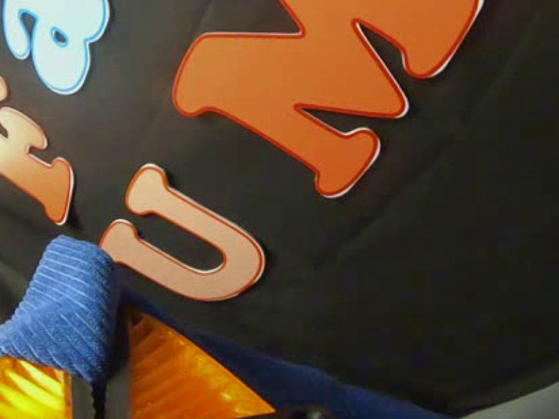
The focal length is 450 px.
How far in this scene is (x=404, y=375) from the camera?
0.853 meters

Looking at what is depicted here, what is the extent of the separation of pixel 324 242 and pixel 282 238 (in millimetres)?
71

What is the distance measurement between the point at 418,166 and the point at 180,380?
1.887 ft

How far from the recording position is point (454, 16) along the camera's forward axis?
1.636ft

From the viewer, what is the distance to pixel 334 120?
0.612 m

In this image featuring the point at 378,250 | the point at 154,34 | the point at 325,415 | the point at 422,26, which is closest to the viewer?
the point at 325,415

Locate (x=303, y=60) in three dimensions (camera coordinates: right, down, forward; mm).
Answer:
(44, -225, 574)

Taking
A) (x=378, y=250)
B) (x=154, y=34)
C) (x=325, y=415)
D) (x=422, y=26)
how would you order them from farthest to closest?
(x=378, y=250), (x=154, y=34), (x=422, y=26), (x=325, y=415)

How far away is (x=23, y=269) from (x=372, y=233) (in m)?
0.871

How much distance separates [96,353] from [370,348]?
80.3 cm

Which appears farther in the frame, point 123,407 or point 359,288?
point 359,288

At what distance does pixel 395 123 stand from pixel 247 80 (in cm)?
22.9

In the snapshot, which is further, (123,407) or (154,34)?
(154,34)

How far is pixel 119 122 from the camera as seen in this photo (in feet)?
2.292

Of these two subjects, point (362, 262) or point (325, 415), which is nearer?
point (325, 415)

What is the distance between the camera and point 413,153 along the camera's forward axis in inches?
24.20

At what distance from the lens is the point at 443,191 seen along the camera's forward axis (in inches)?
25.00

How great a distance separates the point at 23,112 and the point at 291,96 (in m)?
0.554

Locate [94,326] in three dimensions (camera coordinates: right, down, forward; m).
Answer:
(-0.051, 0.042, 0.119)

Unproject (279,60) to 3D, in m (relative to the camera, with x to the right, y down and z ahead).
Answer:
(0.009, -0.231, 0.581)

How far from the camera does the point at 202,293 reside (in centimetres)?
84.6

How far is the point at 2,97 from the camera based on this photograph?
2.450ft

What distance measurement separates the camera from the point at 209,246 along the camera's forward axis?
784 mm
